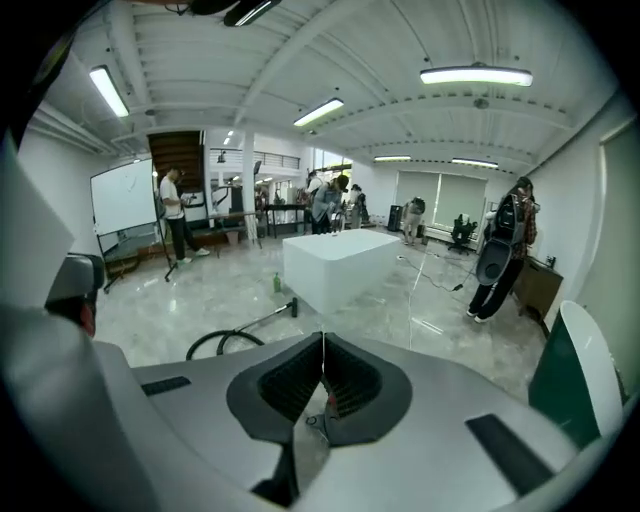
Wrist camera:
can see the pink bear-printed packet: No
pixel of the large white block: (x=340, y=265)
